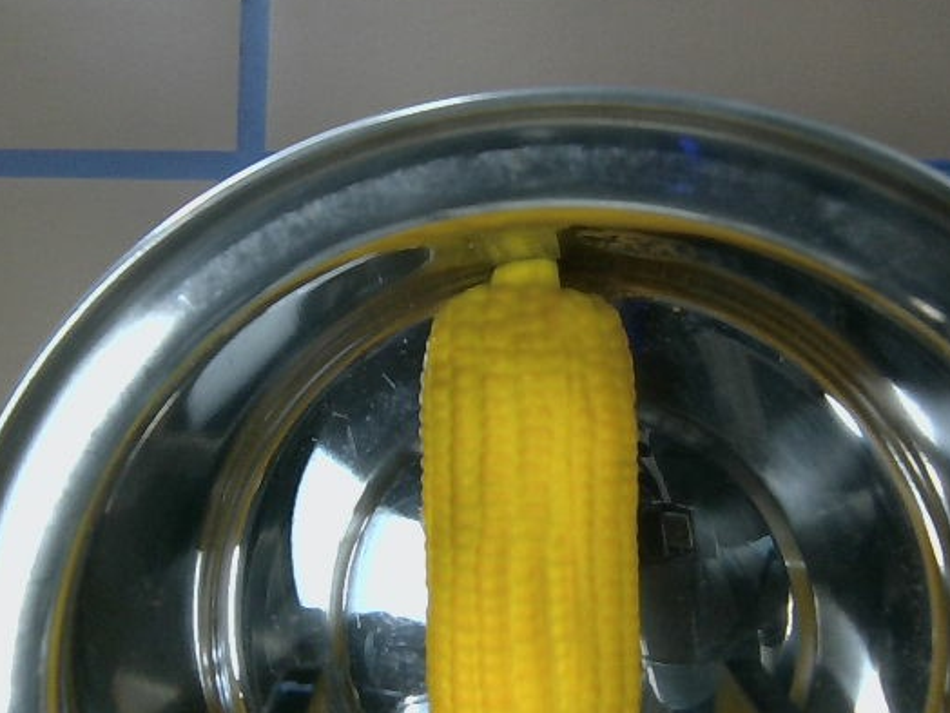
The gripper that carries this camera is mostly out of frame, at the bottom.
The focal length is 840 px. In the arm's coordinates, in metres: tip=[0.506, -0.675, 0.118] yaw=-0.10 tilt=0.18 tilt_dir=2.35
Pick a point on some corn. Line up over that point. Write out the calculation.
Corn: at (528, 383)
Where the gripper would land: (528, 660)
Offset right in the picture ≈ 0.001 m
Offset up in the picture ≈ 0.060 m
Picture right, in the arm's axes = (cos(yaw), sin(yaw)) = (cos(-0.10), sin(-0.10)) = (0.995, -0.100)
Picture up, in the arm's axes = (-sin(yaw), cos(yaw)) = (0.100, 0.995)
Move = offset right * picture right + offset up * picture up = 0.001 * (0.995, -0.100) + 0.060 * (0.100, 0.995) = (0.007, 0.060) m
Goal = tip + move = (0.506, -0.675) + (0.007, 0.060) = (0.513, -0.615) m
Length of the move = sqrt(0.007^2 + 0.060^2) = 0.060 m
Already lined up (within 0.02 m)? 0.060 >= 0.02, so no
